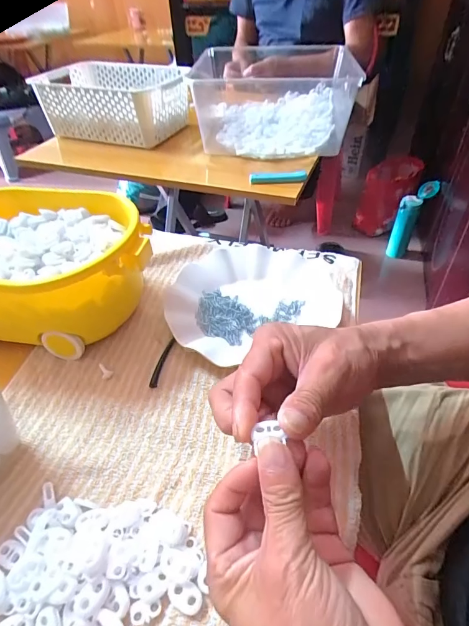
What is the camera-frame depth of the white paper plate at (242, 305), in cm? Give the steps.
Edges: (163, 306), (342, 306)
True size parallel to the image plane ~ 20.2 cm
Size in pixels = 342 - 163 = 179 px
Focal length ~ 380 px
Distance = focal length * true size / size in pixels = 380 * 20.2 / 179 = 42.9 cm
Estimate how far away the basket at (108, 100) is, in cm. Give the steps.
Edges: (28, 82), (188, 89)
True size parallel to the image plane ~ 35.5 cm
Size in pixels = sqrt((188 - 28)**2 + (89 - 82)**2) = 160 px
Distance = focal length * true size / size in pixels = 380 * 35.5 / 160 = 84.3 cm
